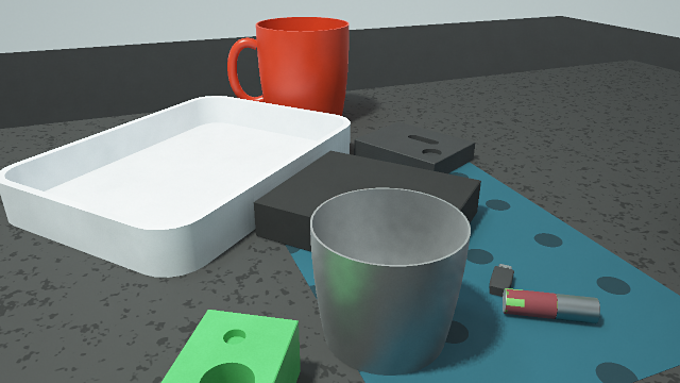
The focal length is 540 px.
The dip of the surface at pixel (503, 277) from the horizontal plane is 0°.
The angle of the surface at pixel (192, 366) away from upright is 90°.
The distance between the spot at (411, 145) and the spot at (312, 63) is 135 mm.
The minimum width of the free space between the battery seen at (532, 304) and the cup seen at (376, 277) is 35 mm.
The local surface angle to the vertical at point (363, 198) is 1°.
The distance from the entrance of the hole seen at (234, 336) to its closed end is 4 mm.
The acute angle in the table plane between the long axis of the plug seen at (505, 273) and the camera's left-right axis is 67°.
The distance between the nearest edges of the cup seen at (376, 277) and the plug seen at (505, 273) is 39 mm.
